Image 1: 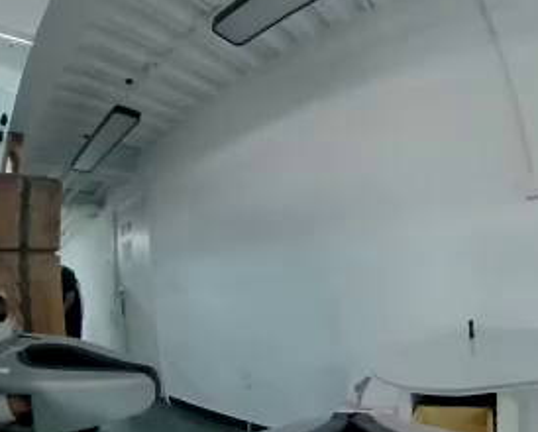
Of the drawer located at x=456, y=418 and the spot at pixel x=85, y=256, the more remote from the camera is the spot at pixel x=85, y=256.
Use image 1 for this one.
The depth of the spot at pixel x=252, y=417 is 5.9 ft.
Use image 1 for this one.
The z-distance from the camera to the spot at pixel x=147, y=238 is 10.0 ft.
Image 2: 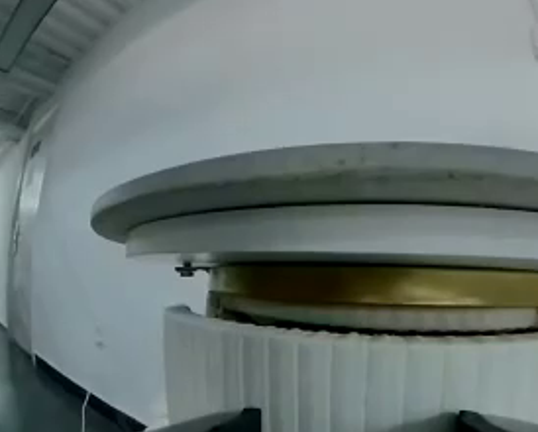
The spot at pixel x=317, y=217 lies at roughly 0.3 ft from the camera.
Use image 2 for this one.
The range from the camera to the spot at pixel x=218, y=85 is 3.7 ft.
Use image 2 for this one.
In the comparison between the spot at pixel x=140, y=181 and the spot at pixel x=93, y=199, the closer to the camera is the spot at pixel x=140, y=181.
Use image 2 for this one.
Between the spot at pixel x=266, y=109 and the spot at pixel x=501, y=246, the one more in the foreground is the spot at pixel x=501, y=246.
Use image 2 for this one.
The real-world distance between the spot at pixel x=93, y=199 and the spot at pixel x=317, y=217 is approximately 5.8 ft.
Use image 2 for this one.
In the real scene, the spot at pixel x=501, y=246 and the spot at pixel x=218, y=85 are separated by 4.0 ft, point to point.
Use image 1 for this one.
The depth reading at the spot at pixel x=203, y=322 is 7.4 ft.
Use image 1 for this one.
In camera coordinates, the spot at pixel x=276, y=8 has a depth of 4.1 ft.
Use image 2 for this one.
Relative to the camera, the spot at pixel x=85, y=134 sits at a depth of 6.2 ft.
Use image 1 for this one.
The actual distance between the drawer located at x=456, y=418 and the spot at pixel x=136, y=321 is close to 10.9 ft.
